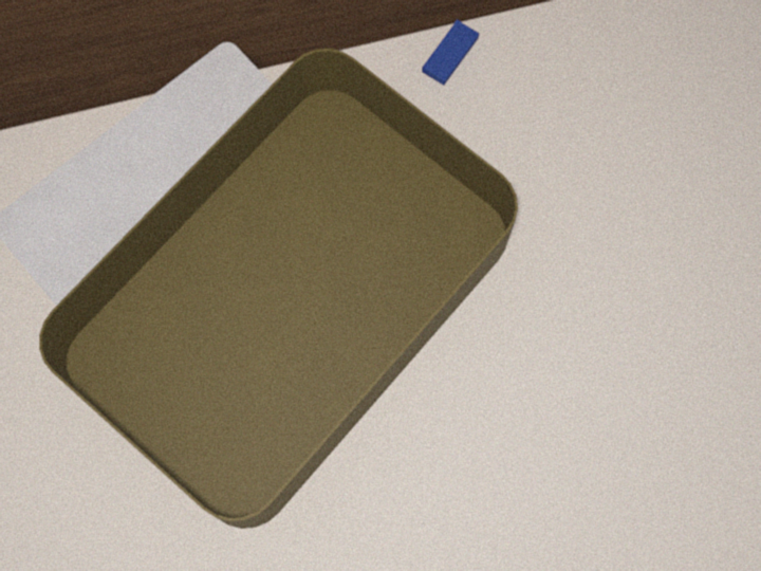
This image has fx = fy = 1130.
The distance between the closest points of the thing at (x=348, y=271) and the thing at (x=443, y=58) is 64 mm.
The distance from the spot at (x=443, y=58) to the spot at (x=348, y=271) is 238 mm.
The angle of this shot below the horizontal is 74 degrees.
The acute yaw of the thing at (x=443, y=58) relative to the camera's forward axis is 34 degrees.
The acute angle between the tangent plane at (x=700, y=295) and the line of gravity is 90 degrees.
